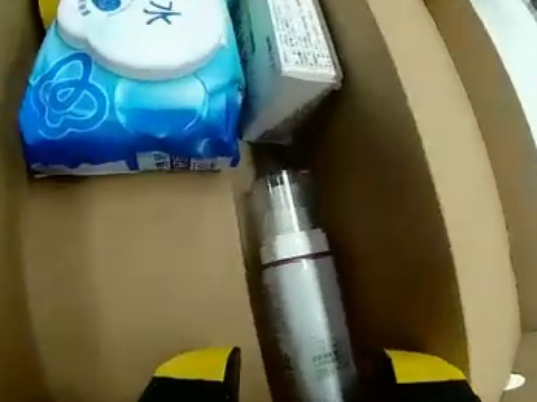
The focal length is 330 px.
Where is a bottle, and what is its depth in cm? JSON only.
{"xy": [307, 317], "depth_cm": 12.9}
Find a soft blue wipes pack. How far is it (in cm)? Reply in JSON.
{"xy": [135, 90], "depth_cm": 10.0}
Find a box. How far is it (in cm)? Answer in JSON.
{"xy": [285, 47], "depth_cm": 11.7}
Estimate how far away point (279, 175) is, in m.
0.15
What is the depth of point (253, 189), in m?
0.16
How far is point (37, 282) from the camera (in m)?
0.11
